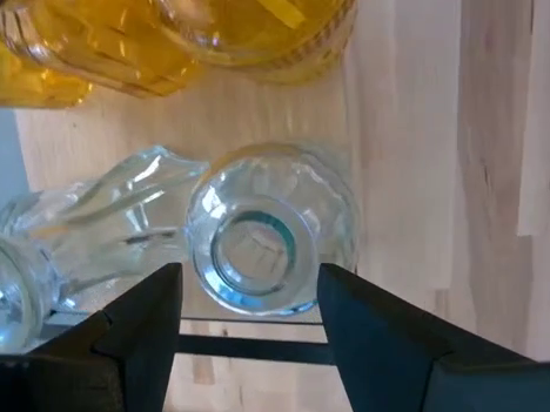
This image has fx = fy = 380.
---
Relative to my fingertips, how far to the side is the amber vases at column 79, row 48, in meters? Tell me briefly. 0.06 meters to the left, approximately.
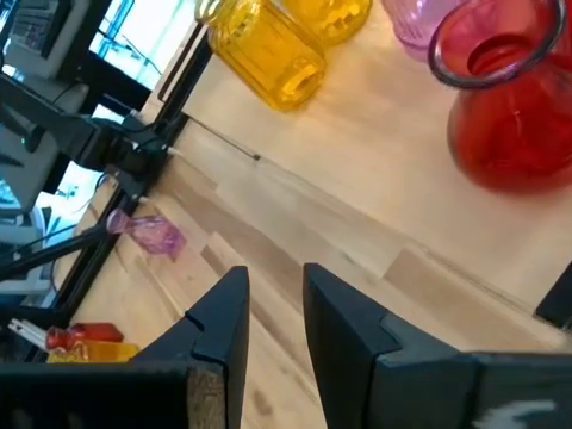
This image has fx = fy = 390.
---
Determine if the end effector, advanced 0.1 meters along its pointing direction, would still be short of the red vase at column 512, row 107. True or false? False.
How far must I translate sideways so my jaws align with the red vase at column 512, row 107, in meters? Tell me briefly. Roughly 0.10 meters to the right.
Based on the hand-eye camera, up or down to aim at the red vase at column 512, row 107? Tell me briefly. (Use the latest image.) Up, in the camera frame.
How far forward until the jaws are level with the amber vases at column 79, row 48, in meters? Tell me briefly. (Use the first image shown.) Approximately 0.05 meters.
